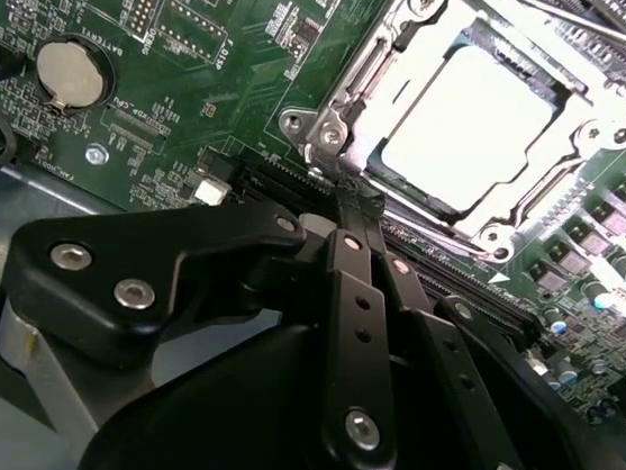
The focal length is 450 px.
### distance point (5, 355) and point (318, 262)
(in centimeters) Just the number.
6.7

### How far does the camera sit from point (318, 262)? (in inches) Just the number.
4.4

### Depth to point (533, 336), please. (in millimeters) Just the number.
185

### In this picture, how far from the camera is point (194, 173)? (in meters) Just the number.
0.158

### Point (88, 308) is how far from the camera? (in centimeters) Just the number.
6.6

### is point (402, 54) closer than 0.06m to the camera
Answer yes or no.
No.

